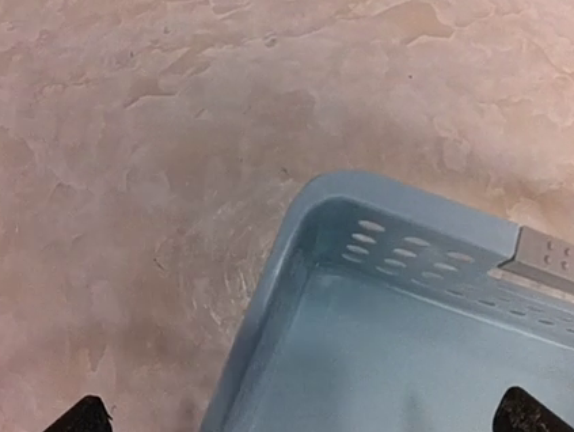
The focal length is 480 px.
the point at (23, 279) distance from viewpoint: 0.212 metres
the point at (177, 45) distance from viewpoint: 0.238 metres
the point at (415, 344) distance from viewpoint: 0.201 metres
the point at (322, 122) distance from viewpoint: 0.226 metres
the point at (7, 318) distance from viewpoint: 0.207 metres
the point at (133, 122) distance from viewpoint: 0.229 metres
